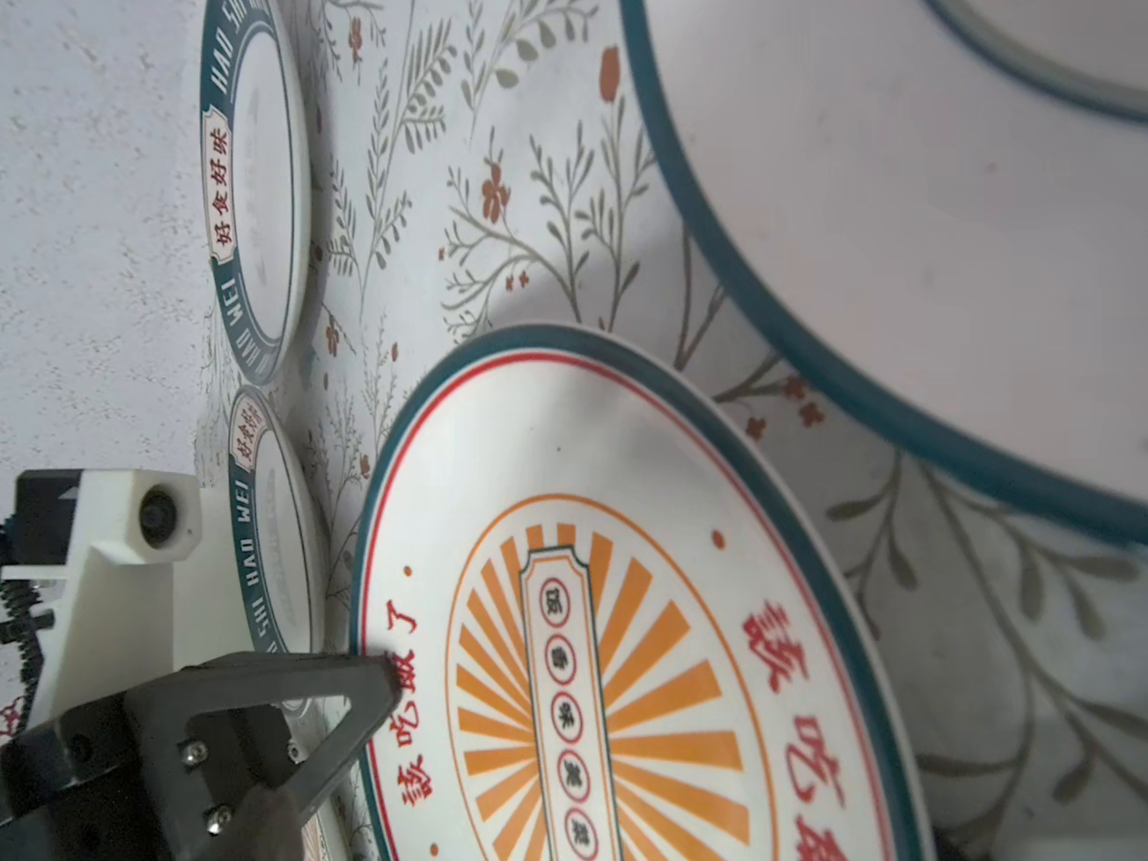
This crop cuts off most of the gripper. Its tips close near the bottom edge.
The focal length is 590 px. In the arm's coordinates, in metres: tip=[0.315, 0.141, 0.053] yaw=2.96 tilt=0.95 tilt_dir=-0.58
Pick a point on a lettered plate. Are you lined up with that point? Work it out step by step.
Lettered plate: pixel (639, 765)
Going straight down, the gripper lands at: (703, 758)
Error right in the picture ~ -0.017 m
Error up in the picture ~ -0.009 m
Picture right, in the arm's axes = (cos(yaw), sin(yaw)) = (cos(2.96), sin(2.96)) = (-0.984, 0.181)
Picture up, in the arm's axes = (-sin(yaw), cos(yaw)) = (-0.181, -0.984)
Move = error right * picture right + error up * picture up = -0.017 * (-0.984, 0.181) + (-0.009) * (-0.181, -0.984) = (0.018, 0.006) m
Goal = tip + move = (0.315, 0.141) + (0.018, 0.006) = (0.333, 0.147) m
Distance to move = sqrt(0.018**2 + 0.006**2) = 0.019 m
Lined up (within 0.02 m)? 0.019 < 0.02, so yes
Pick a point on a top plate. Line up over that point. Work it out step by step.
Top plate: pixel (1109, 311)
Going straight down, the gripper lands at: (703, 758)
Error right in the picture ~ 0.053 m
Error up in the picture ~ 0.072 m
Picture right, in the arm's axes = (cos(yaw), sin(yaw)) = (cos(2.96), sin(2.96)) = (-0.984, 0.181)
Picture up, in the arm's axes = (-sin(yaw), cos(yaw)) = (-0.181, -0.984)
Move = error right * picture right + error up * picture up = 0.053 * (-0.984, 0.181) + 0.072 * (-0.181, -0.984) = (-0.065, -0.061) m
Goal = tip + move = (0.315, 0.141) + (-0.065, -0.061) = (0.250, 0.080) m
Distance to move = sqrt((-0.065)**2 + (-0.061)**2) = 0.089 m
Already lined up (within 0.02 m)? 0.089 >= 0.02, so no
